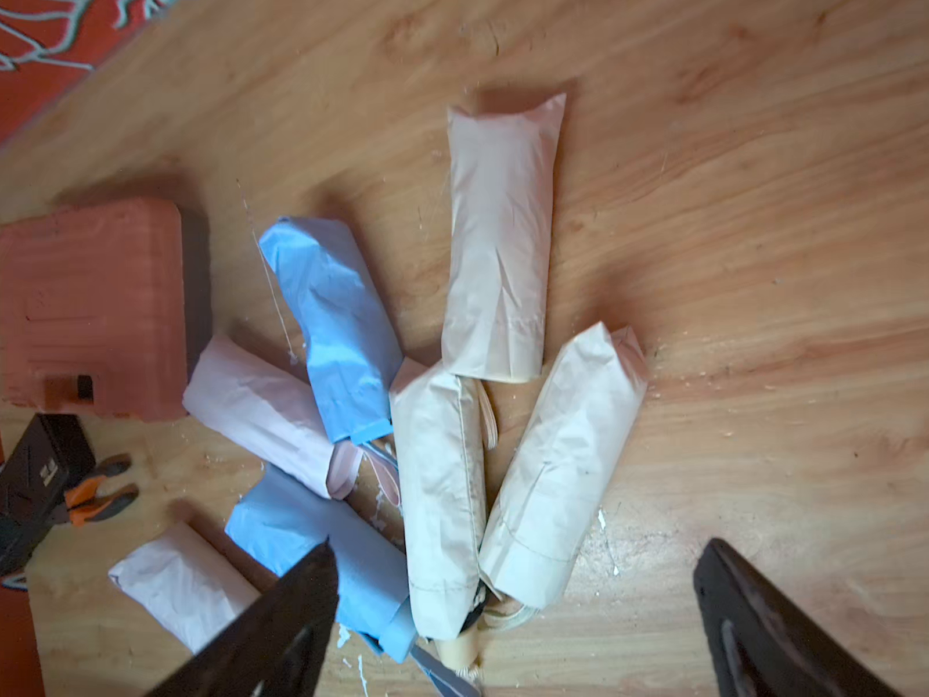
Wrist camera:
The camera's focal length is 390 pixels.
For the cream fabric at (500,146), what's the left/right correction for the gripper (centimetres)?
left: 1.5
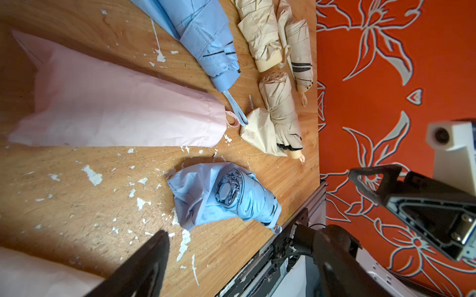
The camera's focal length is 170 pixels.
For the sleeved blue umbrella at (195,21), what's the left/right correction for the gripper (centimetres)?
left: 5.1
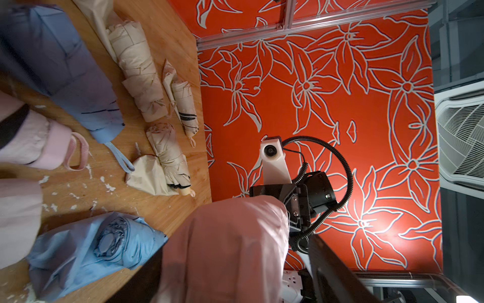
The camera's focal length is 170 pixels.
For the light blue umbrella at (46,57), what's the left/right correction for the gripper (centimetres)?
left: 22.0
